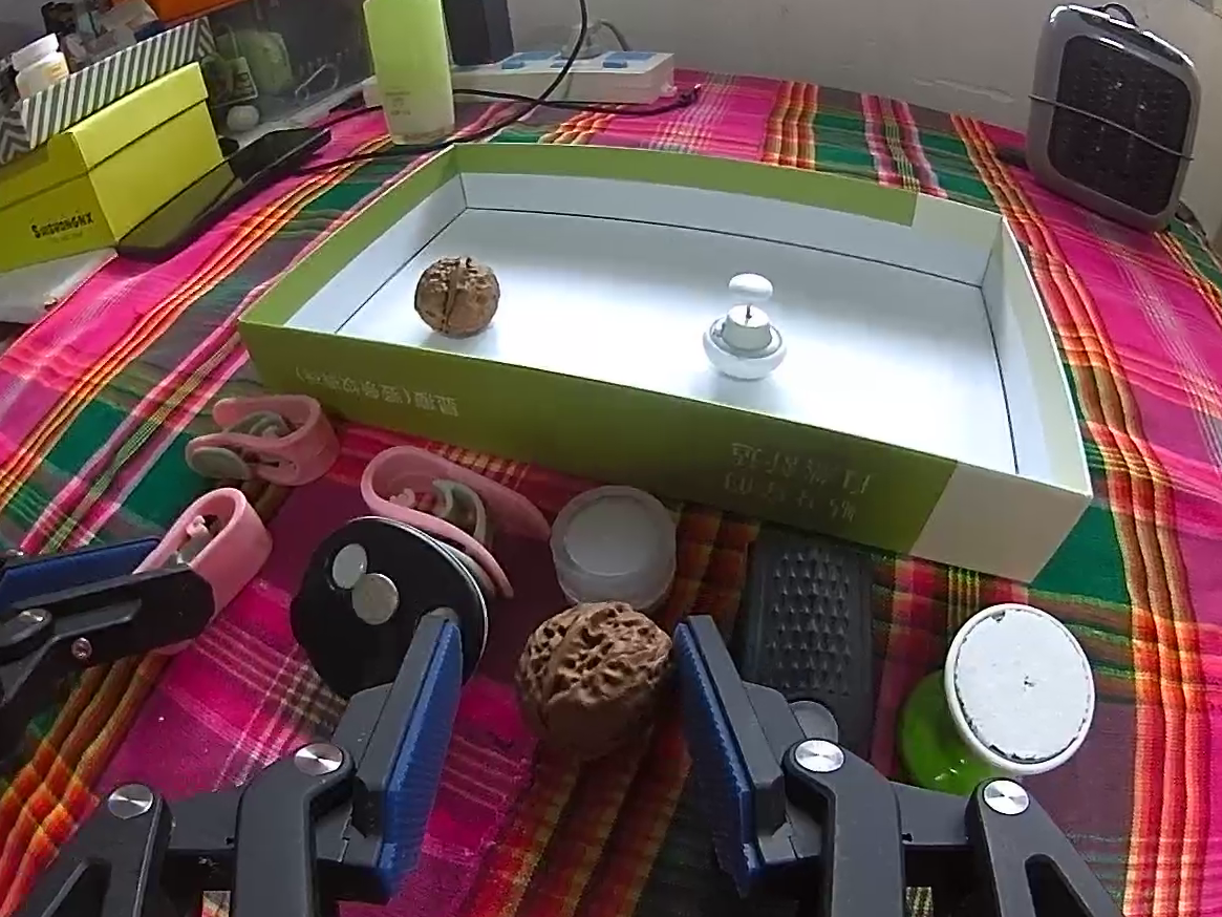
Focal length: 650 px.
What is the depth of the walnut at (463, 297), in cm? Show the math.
True size ~ 2.8 cm
Opposite edges: (417, 286), (497, 306)
Apparent size = sqrt((497 - 417)**2 + (306 - 286)**2) = 82 px
Depth = focal length * true size / apparent size = 650 * 2.8 / 82 = 22.2 cm
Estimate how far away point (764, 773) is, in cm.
7.3
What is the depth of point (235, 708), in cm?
13.5
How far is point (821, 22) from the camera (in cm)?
45.0
